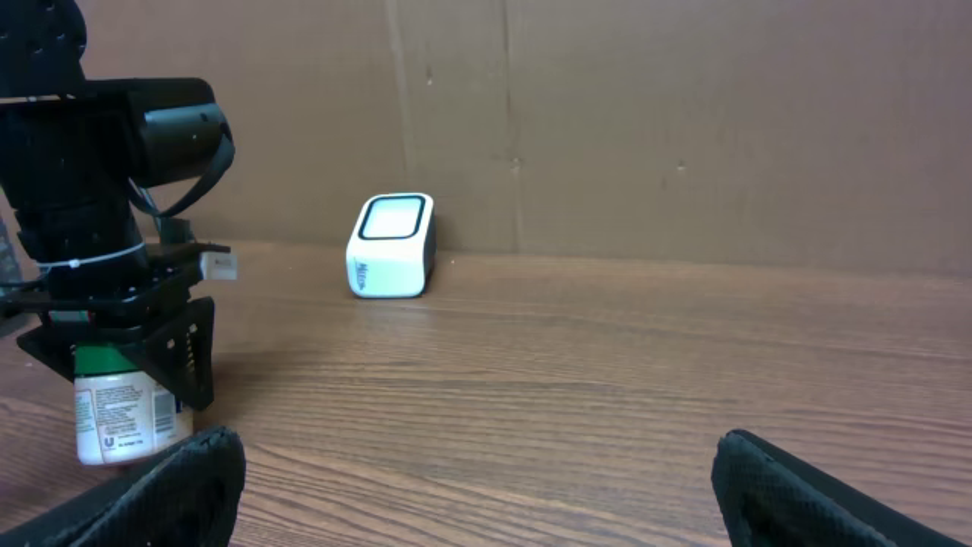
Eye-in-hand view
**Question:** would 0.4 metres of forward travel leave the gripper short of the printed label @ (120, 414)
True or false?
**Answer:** False

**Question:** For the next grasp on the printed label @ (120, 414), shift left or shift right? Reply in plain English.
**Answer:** Compared with the jaws, the printed label @ (120, 414) is off to the left.

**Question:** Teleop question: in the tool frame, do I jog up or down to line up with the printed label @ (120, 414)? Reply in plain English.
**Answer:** In the end effector's frame, pointing straight at the printed label @ (120, 414) requires the gripper to move down.

